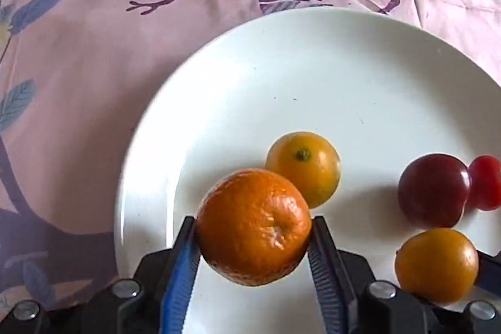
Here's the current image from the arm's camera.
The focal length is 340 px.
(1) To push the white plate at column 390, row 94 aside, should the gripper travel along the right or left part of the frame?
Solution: right
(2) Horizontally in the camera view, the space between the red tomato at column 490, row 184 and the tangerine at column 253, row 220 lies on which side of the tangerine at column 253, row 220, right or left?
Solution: right
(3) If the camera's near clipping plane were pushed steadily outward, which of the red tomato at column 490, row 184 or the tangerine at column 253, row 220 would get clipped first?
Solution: the tangerine
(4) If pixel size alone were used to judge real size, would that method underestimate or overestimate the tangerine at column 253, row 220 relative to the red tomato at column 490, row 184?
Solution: overestimate
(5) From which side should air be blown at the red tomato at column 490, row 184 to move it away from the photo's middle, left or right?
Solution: left
